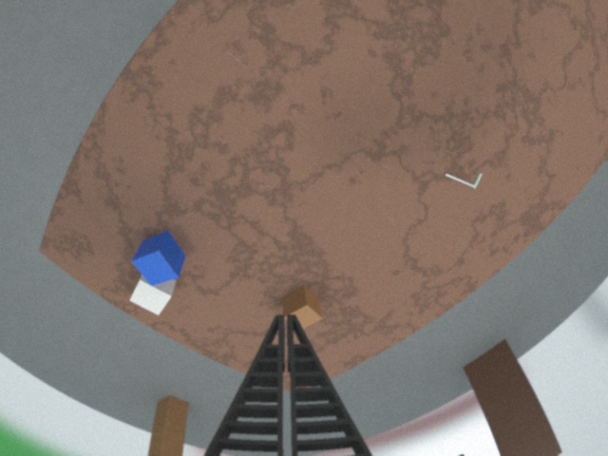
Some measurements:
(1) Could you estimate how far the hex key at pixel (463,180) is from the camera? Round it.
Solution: Around 27cm
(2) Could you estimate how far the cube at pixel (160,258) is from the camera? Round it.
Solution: Around 24cm
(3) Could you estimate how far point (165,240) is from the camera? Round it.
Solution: Around 25cm
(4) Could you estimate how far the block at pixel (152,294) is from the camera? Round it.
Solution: Around 28cm
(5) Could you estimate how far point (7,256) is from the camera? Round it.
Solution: Around 125cm
